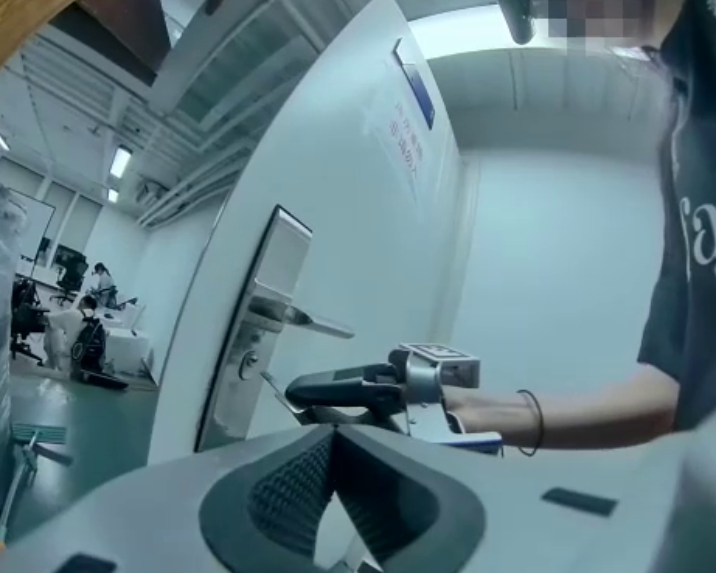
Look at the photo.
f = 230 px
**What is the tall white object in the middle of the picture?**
A door

**Depth reading at the plate at pixel x=258, y=320 (inches)? Roughly is fine. Reply in plain English.**
The plate at pixel x=258, y=320 sits about 11 inches away.

**Which of these is closer to the viewer: the spot at pixel x=351, y=510 or the spot at pixel x=379, y=114? Reply in plain English.**
The spot at pixel x=351, y=510.

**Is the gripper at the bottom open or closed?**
Closed, tips together

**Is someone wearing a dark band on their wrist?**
Yes, the person on the right has a thin dark band on their wrist.

